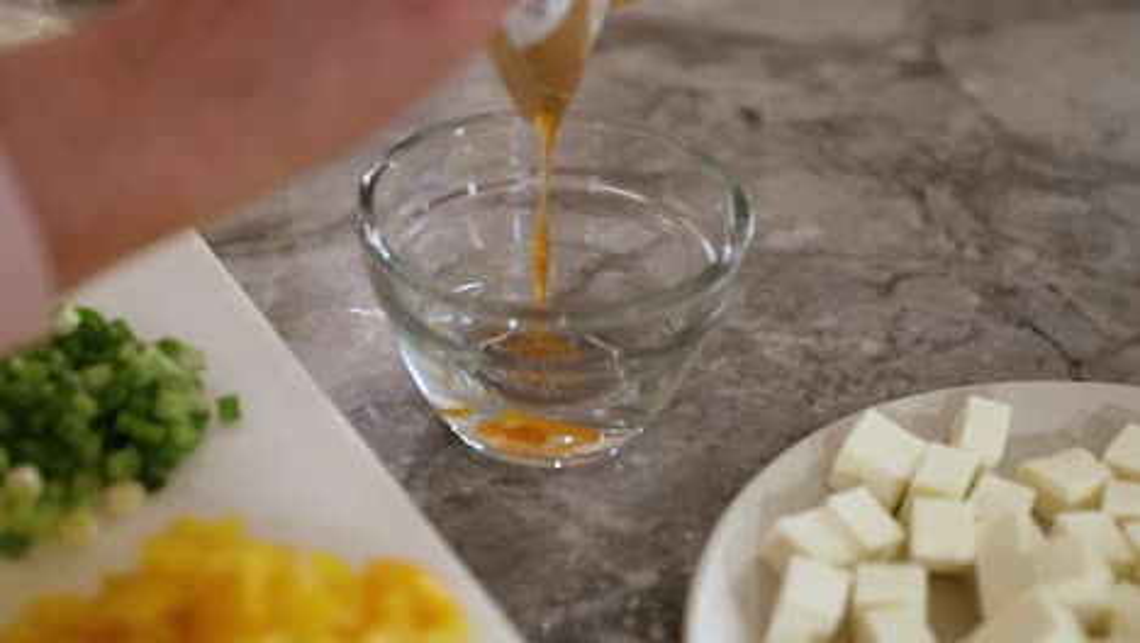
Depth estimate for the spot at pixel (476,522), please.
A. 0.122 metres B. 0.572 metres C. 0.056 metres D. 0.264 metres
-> B
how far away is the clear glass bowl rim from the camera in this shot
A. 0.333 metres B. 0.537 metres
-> B
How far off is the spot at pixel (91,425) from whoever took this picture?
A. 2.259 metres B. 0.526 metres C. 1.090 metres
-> B
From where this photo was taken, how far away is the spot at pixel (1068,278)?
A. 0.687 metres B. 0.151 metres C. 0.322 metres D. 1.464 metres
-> A
